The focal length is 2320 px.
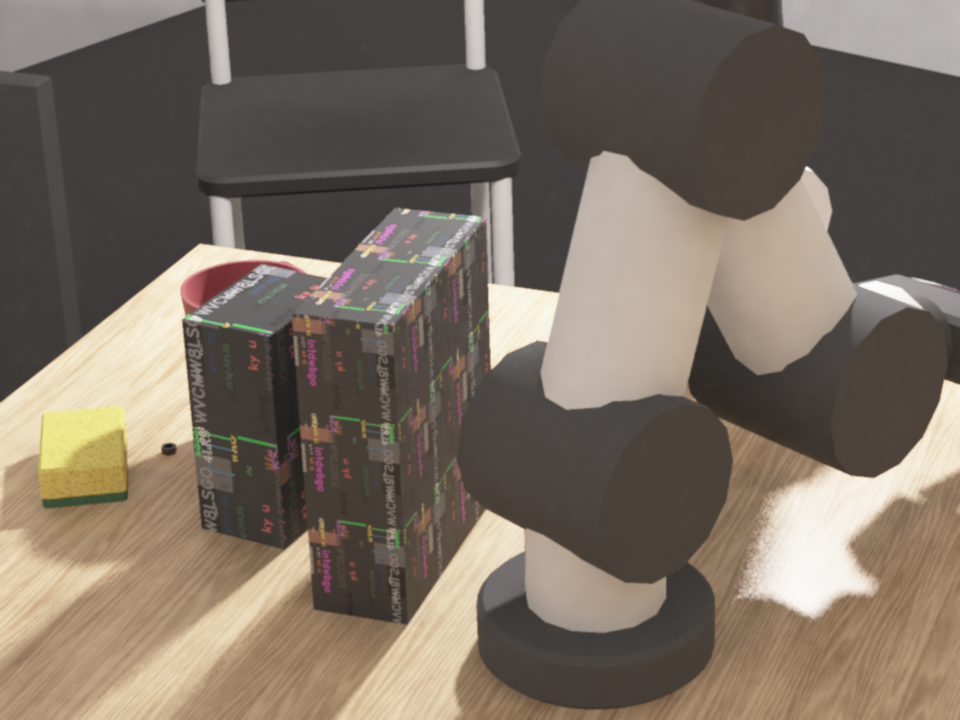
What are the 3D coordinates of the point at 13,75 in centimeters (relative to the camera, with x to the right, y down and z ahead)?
(-59.3, -36.2, 295.1)

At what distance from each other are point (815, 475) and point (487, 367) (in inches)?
9.31

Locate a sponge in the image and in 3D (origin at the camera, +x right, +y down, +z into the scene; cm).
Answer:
[83,457], at (-26.1, 6.4, 152.6)

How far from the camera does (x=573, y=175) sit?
430.9cm

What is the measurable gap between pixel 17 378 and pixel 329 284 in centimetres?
186.5

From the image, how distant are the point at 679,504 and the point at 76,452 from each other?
45.6cm

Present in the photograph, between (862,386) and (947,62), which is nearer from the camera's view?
(862,386)

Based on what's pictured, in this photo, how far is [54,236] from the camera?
3.010 meters

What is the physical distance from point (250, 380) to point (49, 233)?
65.00 inches

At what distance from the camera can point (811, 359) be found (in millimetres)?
1321

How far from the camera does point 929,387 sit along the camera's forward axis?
136.9cm

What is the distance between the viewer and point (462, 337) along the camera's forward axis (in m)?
1.417

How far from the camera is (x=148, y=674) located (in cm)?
134.6

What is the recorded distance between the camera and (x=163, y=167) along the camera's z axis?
4.411 metres

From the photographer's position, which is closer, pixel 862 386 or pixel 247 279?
pixel 862 386

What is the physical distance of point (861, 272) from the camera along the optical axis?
3.876 meters

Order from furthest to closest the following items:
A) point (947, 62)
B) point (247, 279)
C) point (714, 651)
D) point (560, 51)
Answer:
point (947, 62)
point (247, 279)
point (714, 651)
point (560, 51)

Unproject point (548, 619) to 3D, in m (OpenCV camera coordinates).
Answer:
(0.039, 0.147, 1.316)
